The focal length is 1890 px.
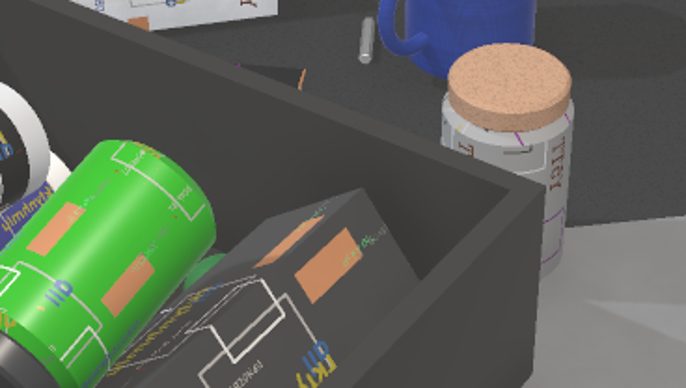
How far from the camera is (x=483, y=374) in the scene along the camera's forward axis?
0.893m

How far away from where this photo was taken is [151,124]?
100.2 centimetres

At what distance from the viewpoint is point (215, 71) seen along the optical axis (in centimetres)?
95.4

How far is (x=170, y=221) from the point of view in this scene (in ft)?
2.690

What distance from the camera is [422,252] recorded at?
3.061 feet

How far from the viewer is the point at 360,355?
31.00 inches

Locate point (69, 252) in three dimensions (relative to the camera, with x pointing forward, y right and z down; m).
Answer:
(0.799, -0.115, 0.025)

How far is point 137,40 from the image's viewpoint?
3.205 feet

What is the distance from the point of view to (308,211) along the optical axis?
91.4 centimetres

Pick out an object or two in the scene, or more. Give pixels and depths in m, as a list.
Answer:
- jar (77, 282): 0.794 m
